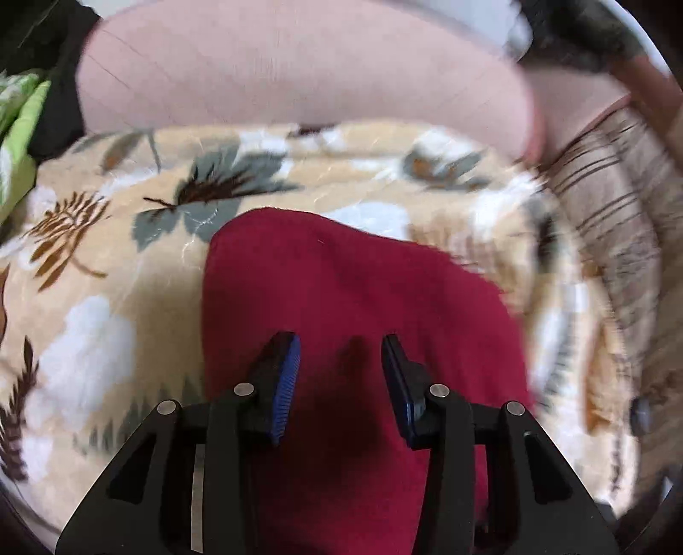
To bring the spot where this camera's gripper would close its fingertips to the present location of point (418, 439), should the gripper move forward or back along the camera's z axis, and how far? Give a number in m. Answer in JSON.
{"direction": "back", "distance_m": 0.064}

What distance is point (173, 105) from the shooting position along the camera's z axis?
0.181m

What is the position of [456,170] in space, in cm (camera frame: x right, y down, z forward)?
(14.8, -13.8, 28.6)

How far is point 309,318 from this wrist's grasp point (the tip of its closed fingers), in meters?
0.021

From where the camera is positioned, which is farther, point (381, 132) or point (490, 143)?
point (490, 143)

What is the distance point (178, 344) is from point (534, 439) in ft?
0.572

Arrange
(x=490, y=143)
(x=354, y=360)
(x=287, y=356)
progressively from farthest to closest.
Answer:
(x=490, y=143) > (x=354, y=360) > (x=287, y=356)

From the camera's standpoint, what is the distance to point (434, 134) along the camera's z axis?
0.268m

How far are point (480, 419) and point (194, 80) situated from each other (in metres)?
0.323

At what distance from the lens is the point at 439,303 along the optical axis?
0.153 m

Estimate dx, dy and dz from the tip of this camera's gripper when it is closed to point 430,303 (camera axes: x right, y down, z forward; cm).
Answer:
(5.6, -2.1, 2.2)

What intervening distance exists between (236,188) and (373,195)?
122 mm

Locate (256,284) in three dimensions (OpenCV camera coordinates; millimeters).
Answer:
(-44, 2, 138)

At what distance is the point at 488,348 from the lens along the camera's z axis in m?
0.142

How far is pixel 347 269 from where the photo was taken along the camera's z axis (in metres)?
0.155

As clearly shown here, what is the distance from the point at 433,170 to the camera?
0.281 meters

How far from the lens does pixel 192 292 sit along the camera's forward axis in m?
0.152

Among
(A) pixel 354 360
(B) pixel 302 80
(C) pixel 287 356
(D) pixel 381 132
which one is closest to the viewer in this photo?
(C) pixel 287 356

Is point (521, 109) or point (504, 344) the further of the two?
point (521, 109)

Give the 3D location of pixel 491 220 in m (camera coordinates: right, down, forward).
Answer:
(0.172, -0.067, 0.253)

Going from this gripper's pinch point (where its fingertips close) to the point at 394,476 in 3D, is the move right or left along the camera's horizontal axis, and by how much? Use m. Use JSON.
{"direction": "right", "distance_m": 0.027}

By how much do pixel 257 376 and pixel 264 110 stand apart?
248mm

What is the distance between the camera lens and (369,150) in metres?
0.250

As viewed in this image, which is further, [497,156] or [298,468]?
[497,156]

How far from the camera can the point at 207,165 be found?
214 millimetres

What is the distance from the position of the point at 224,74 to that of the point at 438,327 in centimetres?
28.7

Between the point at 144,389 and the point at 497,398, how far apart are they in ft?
0.684
